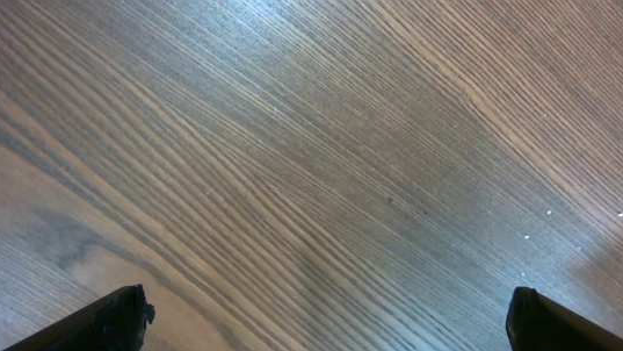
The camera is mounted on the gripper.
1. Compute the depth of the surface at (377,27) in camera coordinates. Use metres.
0.227 m
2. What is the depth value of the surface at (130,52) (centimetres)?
24.3 cm
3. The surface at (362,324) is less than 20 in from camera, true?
Yes
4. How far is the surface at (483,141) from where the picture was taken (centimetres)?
24.0 cm
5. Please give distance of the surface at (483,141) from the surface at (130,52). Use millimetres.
234 mm
